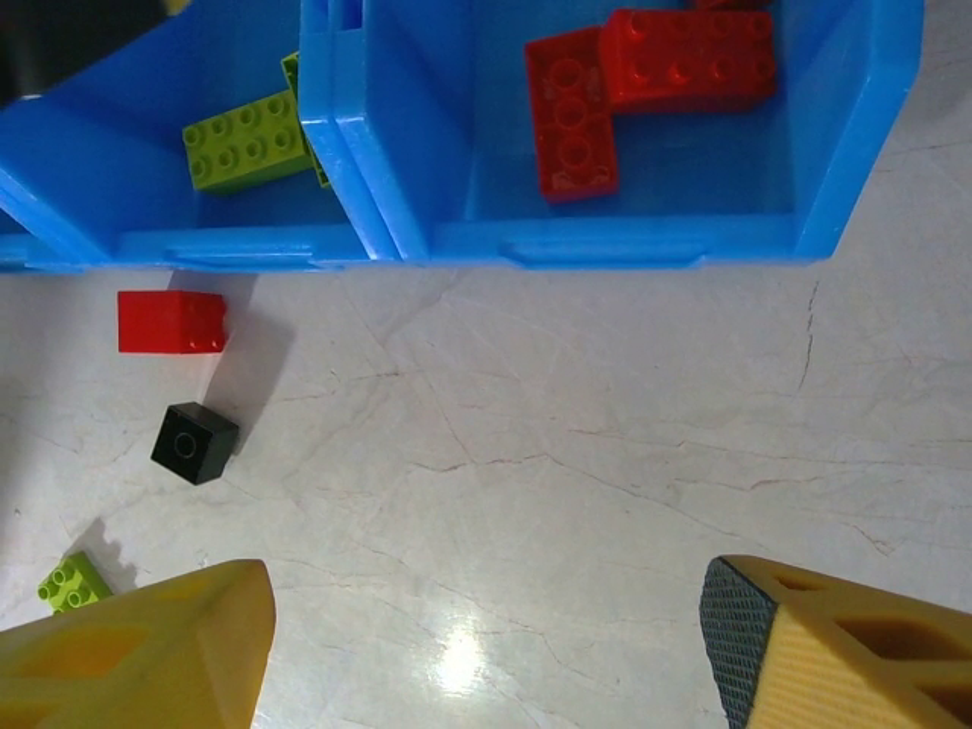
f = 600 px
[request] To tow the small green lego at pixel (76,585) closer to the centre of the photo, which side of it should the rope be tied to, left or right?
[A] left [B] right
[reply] [B]
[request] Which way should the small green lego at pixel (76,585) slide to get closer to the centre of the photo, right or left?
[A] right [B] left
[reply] [A]
